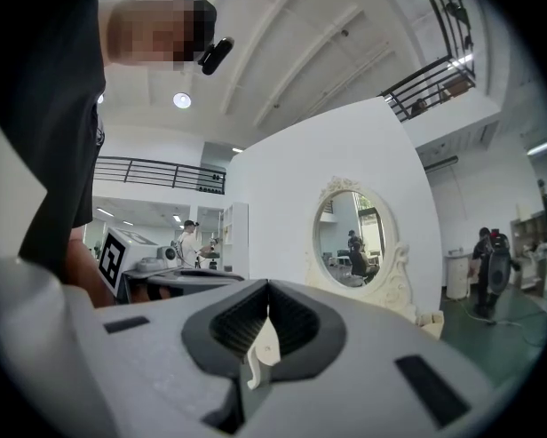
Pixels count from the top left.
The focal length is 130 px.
Query: Give me the range from the camera to the spot at pixel (182, 284). Give it in m. Format: JSON
Result: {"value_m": 0.11}
Query: Next, the distance between the spot at pixel (206, 120) and the spot at pixel (304, 130). Give it in m. Format: JSON
Result: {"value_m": 4.58}
Query: What distance separates the spot at pixel (303, 183) from the camera, in m? Format: JSON
Result: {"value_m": 1.11}
Query: Is the distance from the camera to the spot at pixel (304, 130) greater than the distance to the spot at pixel (185, 198)? Format: JSON
Result: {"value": false}
Query: how far between the spot at pixel (267, 208) and the spot at pixel (185, 198)
Give it in m. Format: JSON
Result: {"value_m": 3.00}
